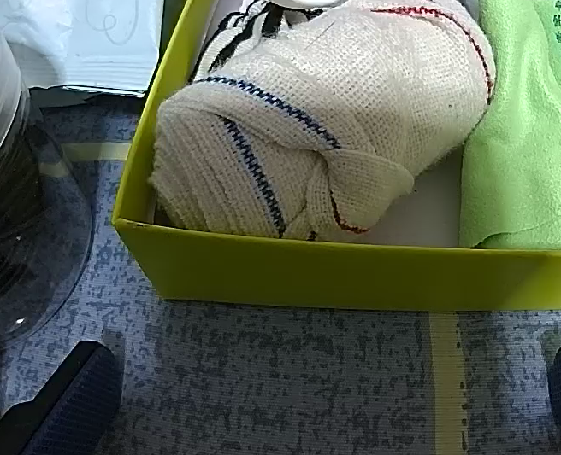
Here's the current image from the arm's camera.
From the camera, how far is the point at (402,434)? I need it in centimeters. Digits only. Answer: 10.4
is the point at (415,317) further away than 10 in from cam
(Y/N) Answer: N
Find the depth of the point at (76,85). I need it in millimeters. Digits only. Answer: 125
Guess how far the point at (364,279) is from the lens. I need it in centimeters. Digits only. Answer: 10.6
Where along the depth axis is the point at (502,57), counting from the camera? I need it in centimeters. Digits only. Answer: 11.0
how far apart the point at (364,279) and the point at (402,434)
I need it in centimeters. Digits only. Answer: 3.5
